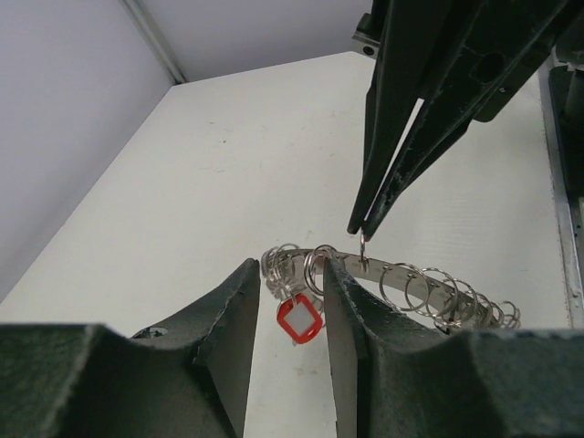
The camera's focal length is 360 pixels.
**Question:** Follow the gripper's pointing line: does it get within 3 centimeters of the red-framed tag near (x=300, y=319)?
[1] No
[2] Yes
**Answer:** 1

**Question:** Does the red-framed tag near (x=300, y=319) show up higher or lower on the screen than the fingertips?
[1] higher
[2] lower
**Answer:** 2

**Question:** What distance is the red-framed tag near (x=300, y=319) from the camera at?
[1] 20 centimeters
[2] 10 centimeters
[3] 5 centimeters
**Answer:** 1

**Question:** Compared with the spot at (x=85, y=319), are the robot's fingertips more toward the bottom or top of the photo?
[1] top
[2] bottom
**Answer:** 1

